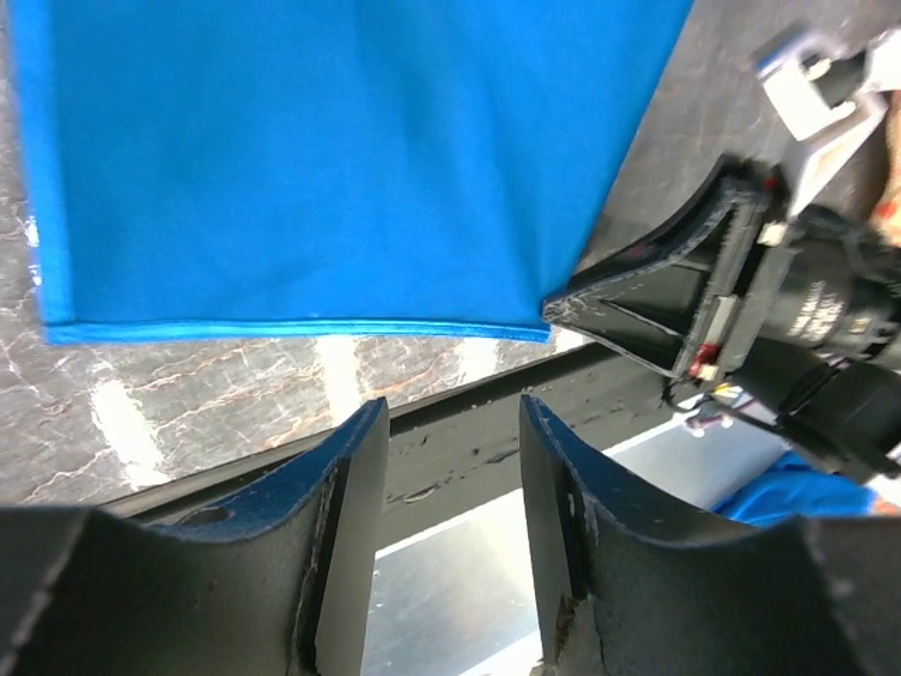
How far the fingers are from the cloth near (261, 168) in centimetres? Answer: Approximately 12.5 cm
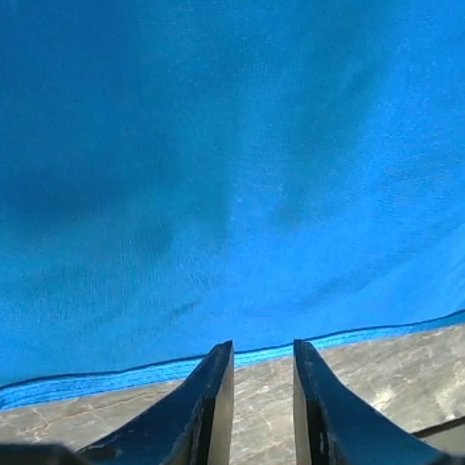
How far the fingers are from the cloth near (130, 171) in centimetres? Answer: Approximately 6.1 cm
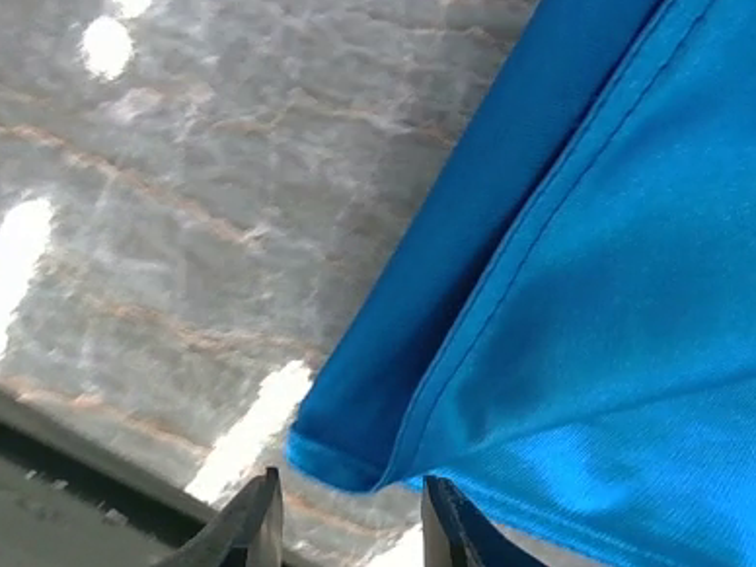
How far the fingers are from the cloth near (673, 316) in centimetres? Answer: Approximately 6.7 cm
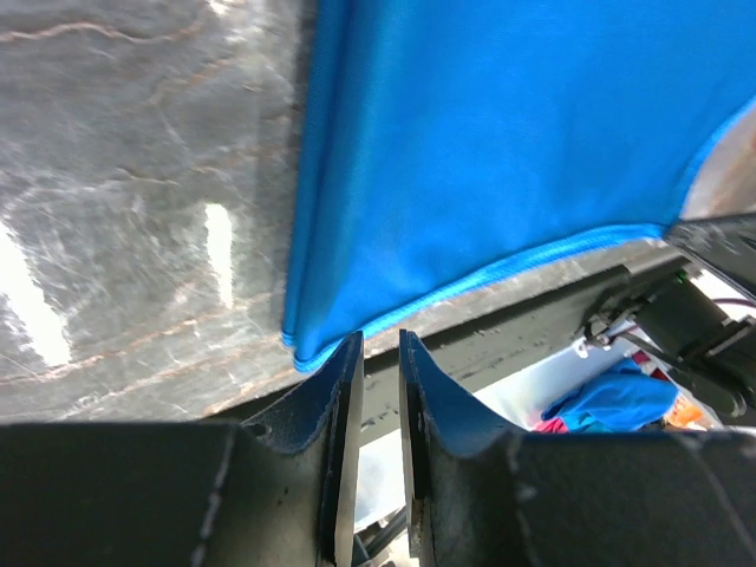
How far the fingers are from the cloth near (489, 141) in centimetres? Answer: Approximately 7.6 cm
